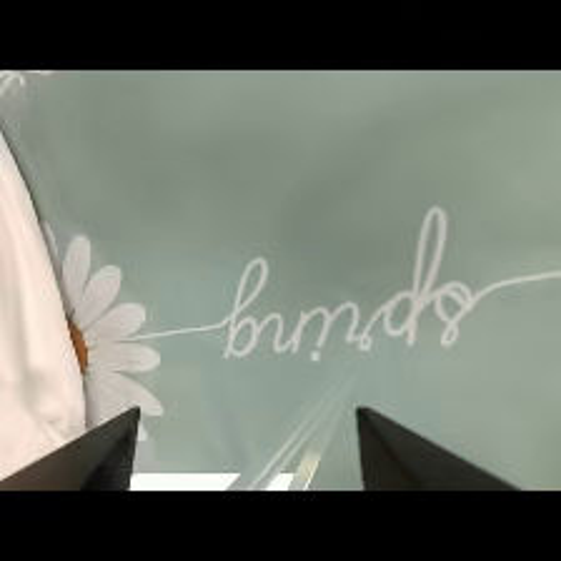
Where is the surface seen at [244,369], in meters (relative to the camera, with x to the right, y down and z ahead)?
(0.000, 0.024, 0.240)

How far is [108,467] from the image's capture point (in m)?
0.161

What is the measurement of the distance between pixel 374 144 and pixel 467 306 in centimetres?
6.2

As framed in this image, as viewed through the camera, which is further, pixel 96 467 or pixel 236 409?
pixel 236 409

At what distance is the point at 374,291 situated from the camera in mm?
203

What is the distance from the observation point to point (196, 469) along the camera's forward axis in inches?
10.59

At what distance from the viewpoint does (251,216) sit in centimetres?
21.9

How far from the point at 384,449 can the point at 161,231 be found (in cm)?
12.9

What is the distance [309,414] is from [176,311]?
7.2cm

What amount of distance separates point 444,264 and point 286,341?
2.66 inches

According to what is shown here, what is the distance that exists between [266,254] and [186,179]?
4.5 centimetres

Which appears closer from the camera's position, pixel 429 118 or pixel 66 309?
pixel 429 118

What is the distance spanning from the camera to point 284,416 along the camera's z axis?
23.7cm

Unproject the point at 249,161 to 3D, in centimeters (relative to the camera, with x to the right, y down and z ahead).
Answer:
(0.2, -5.6, 21.3)

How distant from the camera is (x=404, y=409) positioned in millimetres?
210

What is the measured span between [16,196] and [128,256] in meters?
0.060

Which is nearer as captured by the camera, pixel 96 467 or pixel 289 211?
pixel 96 467

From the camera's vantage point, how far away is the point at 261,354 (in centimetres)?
23.4

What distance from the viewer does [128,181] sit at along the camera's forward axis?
24.2cm

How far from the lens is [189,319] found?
0.247m

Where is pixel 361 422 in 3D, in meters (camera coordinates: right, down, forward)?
(0.039, 0.036, 0.189)
